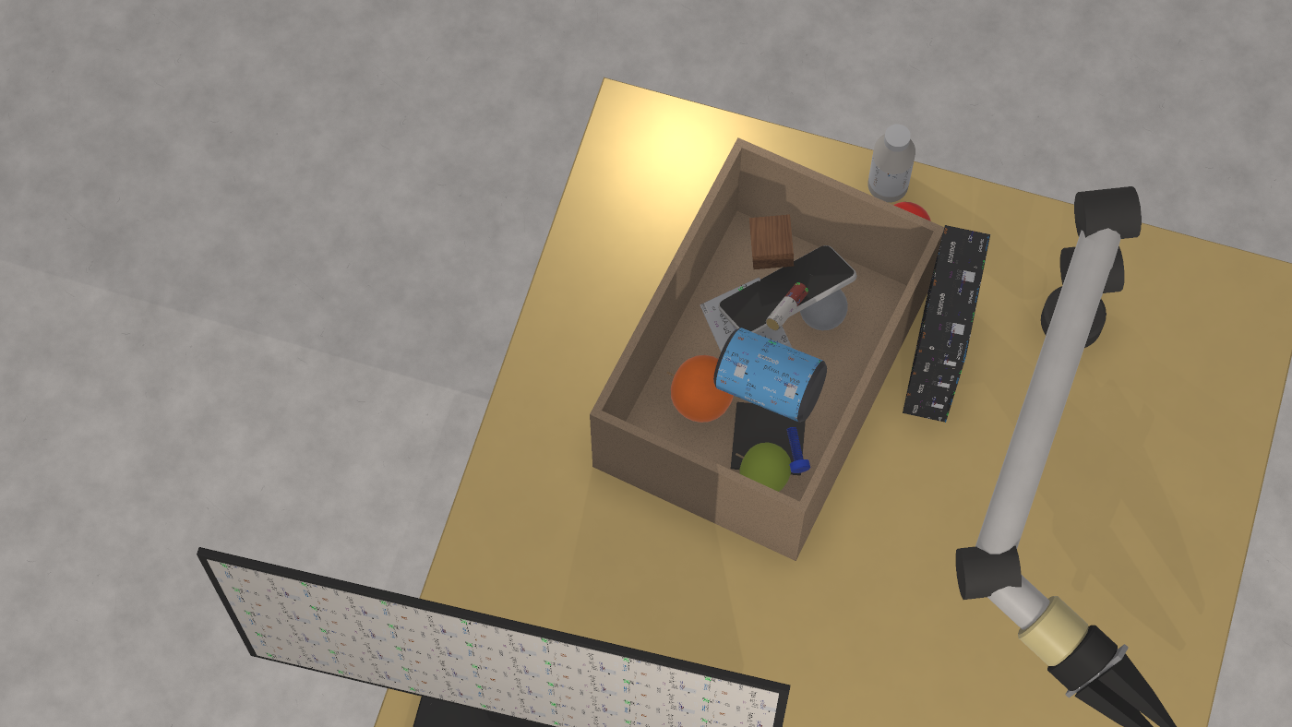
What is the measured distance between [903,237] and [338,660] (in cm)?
80.8

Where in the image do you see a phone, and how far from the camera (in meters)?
(773, 288), 2.921 meters

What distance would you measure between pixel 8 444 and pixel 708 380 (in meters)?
1.36

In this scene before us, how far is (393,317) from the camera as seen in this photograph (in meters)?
3.87

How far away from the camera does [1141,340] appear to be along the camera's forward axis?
118.06 inches

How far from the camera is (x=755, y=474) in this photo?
287.1 centimetres

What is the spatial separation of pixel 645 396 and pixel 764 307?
0.18 m

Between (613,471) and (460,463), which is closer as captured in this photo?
(613,471)

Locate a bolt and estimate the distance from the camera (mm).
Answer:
[796,453], 2882 mm

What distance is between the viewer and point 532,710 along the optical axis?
2683 mm

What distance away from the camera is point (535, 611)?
2.87m

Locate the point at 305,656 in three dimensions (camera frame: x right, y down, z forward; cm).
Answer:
(-36.4, 31.3, 270.3)

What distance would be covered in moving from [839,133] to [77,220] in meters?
1.20

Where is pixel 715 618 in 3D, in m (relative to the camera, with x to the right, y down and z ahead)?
(0.079, 0.289, 2.870)

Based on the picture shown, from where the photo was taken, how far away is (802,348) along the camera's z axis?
299.2 cm

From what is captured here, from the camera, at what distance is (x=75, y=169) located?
396.3cm

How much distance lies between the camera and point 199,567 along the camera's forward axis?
3.72 m

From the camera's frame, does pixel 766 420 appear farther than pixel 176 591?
No

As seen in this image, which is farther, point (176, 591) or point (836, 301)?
point (176, 591)
